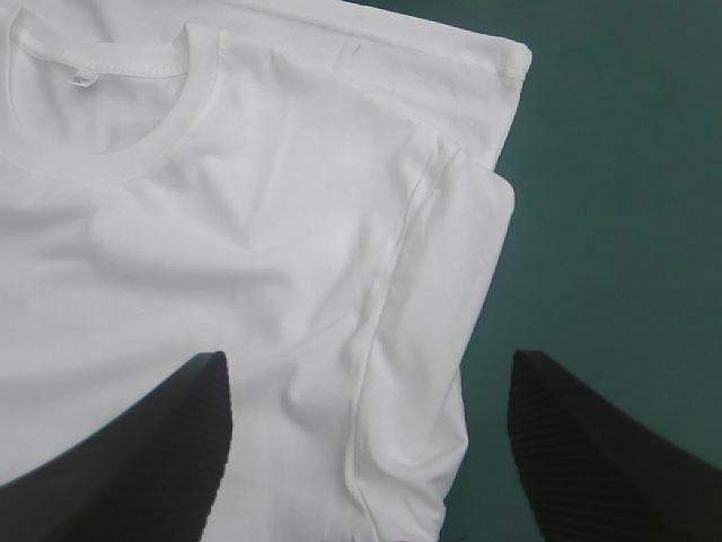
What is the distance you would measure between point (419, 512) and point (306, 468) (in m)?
0.065

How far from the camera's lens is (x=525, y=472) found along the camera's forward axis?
0.367 ft

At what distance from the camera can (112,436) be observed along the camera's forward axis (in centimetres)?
8.5

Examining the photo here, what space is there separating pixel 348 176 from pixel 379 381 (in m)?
0.128

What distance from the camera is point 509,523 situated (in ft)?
0.969

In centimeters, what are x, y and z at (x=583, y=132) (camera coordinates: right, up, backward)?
(14.1, 7.0, -35.2)

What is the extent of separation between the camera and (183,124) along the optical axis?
1.199ft

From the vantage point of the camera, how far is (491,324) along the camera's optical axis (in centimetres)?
32.4

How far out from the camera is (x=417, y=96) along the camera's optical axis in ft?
1.204

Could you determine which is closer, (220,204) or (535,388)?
(535,388)

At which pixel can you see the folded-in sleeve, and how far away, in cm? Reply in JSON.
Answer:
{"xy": [434, 339], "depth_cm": 31.4}

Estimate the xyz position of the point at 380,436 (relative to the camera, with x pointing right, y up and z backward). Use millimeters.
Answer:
(12, -105, -306)

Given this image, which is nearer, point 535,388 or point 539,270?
point 535,388

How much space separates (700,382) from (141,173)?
348 millimetres

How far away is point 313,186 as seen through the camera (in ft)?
1.160

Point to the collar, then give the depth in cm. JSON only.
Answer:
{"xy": [148, 137], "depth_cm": 36.4}

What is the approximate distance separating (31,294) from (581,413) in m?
0.350

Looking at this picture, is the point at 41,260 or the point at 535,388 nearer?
the point at 535,388

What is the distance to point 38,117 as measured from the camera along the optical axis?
0.375m
